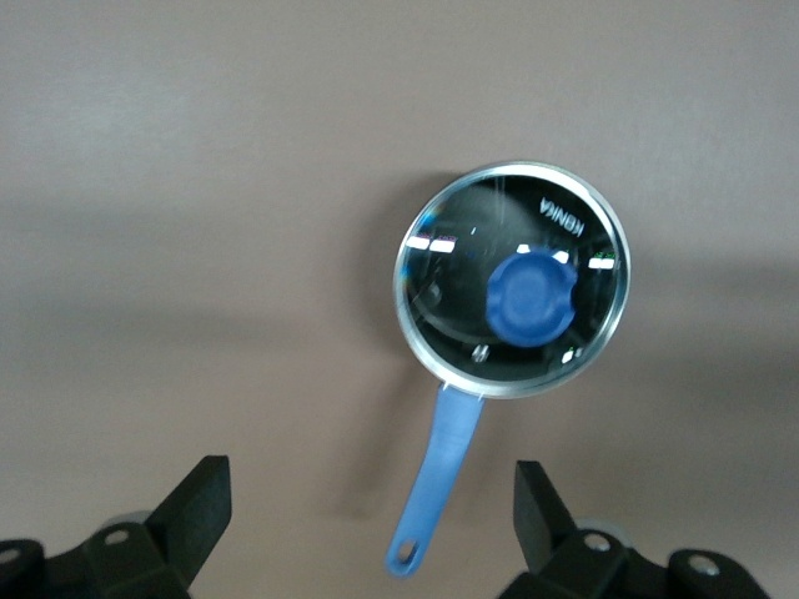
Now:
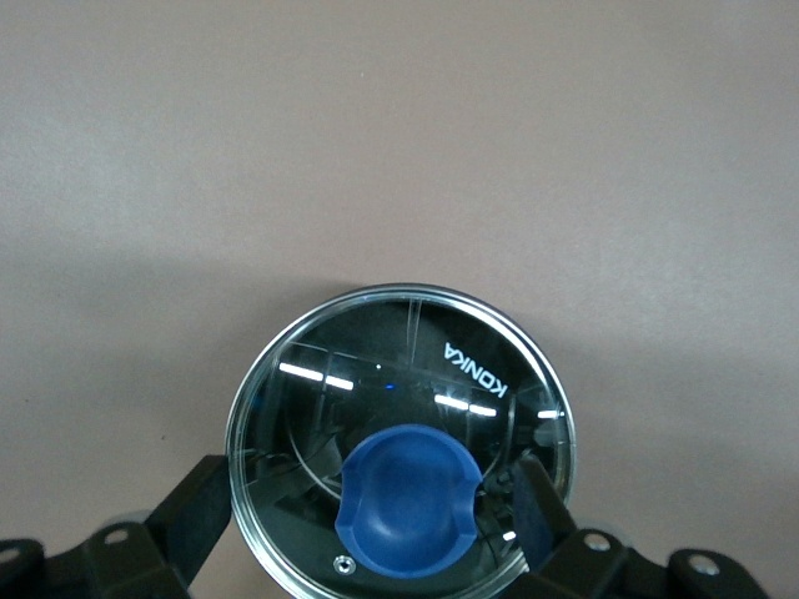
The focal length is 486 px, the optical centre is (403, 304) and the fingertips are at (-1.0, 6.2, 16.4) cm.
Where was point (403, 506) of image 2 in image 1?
[527, 301]
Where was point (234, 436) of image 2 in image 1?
[399, 274]
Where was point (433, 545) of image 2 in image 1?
[548, 322]
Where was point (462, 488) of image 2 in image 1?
[564, 286]
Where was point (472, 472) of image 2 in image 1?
[570, 276]
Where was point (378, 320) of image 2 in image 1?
[495, 187]
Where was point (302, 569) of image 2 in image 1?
[449, 362]
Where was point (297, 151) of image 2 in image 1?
[396, 70]
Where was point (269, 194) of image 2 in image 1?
[378, 107]
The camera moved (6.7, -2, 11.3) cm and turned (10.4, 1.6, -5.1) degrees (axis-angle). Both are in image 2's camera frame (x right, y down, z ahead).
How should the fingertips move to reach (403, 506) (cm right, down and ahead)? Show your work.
Match in image 1: (527, 301)
Lens distortion: small
Corrected for the turn = (527, 301) rotated by (-10.4, -1.6, 5.1) degrees = (510, 400)
Disparity in x = 510 - 403 = 107 px
Pixels from centre = 510 - 403 = 107 px
Depth = (focal length · move right - pixels from centre · move ahead) / disparity = (486 · 6.7 - 107 · 11.3) / 107 = (3256.2 - 1209.1) / 107 = 2047.1 / 107 = 19.1 cm
Right of the camera = (x - centre x) · depth / focal length = (403 - 403) · 19.1 / 486 = 0.0 cm
Down from the camera = (y - centre y) · depth / focal length = (506 - 304) · 19.1 / 486 = 7.9 cm
Offset = (right, down, depth) - fingertips = (0.0, 7.9, 19.1) - (-1.0, 6.2, 16.4) = (1.0, 1.7, 2.7) cm
Would closing now pinch that exact spot? no
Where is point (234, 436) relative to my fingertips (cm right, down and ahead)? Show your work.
Match in image 1: (399, 274)
Lens distortion: small
Corrected for the turn = (399, 274) rotated by (-10.4, -1.6, 5.1) degrees = (384, 362)
Disparity in x = 384 - 234 = 150 px
Pixels from centre = 384 - 403 = -19 px
Depth = (focal length · move right - pixels from centre · move ahead) / disparity = (486 · 6.7 - (-19) · 11.3) / 150 = (3256.2 - (-214.7)) / 150 = 3470.9 / 150 = 23.1 cm
Right of the camera = (x - centre x) · depth / focal length = (234 - 403) · 23.1 / 486 = -8.0 cm
Down from the camera = (y - centre y) · depth / focal length = (436 - 304) · 23.1 / 486 = 6.3 cm
Offset = (right, down, depth) - fingertips = (-8.0, 6.3, 23.1) - (-1.0, 6.2, 16.4) = (-7.0, 0.1, 6.7) cm
Would closing now pinch that exact spot? no
